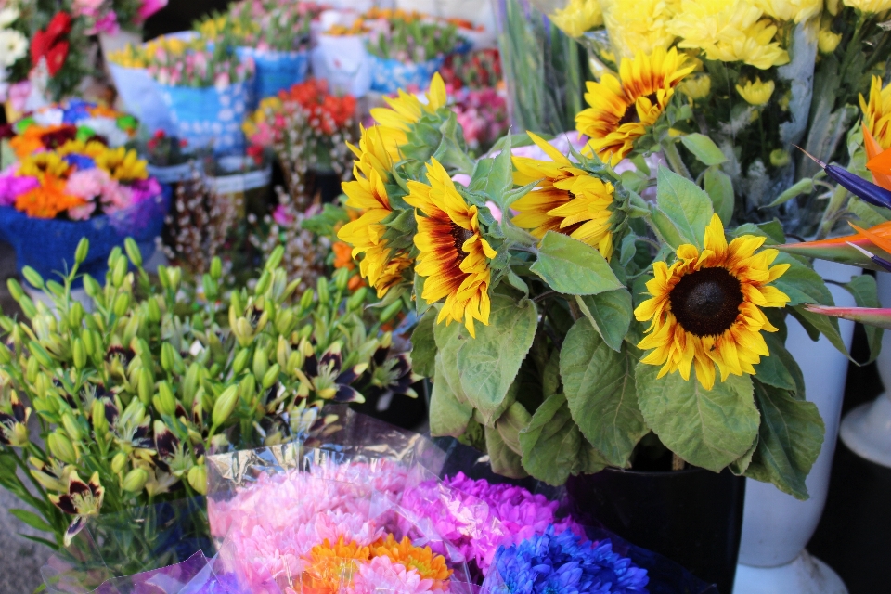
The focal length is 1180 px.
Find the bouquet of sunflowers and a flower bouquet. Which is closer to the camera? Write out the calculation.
Bouquet of sunflowers: pixel (584, 306), depth ≈ 94.2 cm
Flower bouquet: pixel (197, 87), depth ≈ 267.1 cm
Compare the depths: 94.2 < 267.1
Answer: bouquet of sunflowers
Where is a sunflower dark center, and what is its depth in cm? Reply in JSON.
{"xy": [706, 302], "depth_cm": 88.2}
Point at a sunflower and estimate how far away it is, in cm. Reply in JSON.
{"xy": [451, 250], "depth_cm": 90.0}
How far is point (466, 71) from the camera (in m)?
2.873
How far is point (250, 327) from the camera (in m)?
1.285
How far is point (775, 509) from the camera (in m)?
1.331
